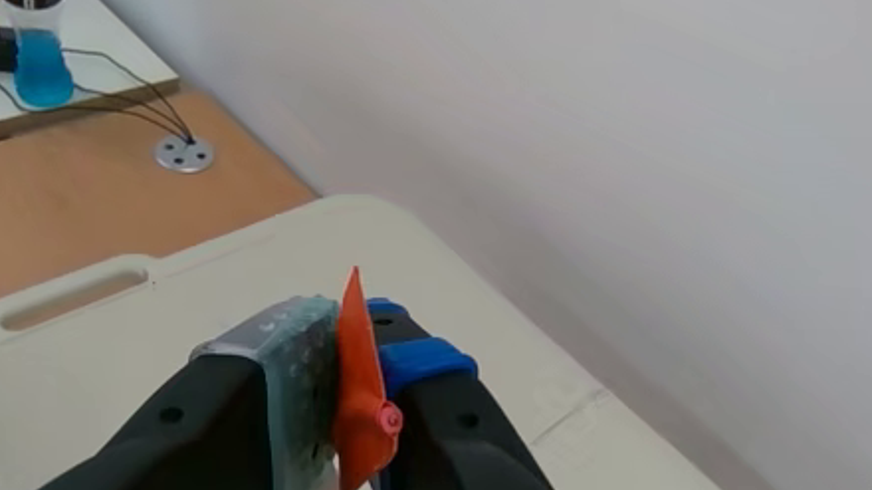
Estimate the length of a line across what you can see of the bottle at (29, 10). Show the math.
Actual span: about 6.0 cm
Edges: (7, 13), (61, 7)
Apparent span = sqrt((61 - 7)^2 + (13 - 7)^2) = 54 px
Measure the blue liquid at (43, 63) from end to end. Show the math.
Actual span: about 9.2 cm
Edges: (43, 30), (43, 106)
Apparent span = 106 - 30 = 76 px
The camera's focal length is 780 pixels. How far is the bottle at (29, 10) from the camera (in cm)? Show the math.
Distance from the camera = focal length * actual span / apparent span = 780 * 6.0 / 54 = 86.7 cm
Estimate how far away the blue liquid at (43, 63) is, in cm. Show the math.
Distance from the camera = focal length * actual span / apparent span = 780 * 9.2 / 76 = 94.4 cm
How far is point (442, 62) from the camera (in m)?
0.742
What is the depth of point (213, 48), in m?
1.028
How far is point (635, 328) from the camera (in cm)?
70.0
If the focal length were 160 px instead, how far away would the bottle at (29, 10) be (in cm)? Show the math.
Distance from the camera = focal length * actual span / apparent span = 160 * 6.0 / 54 = 17.8 cm
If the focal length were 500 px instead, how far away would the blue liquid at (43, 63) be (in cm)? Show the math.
Distance from the camera = focal length * actual span / apparent span = 500 * 9.2 / 76 = 60.5 cm
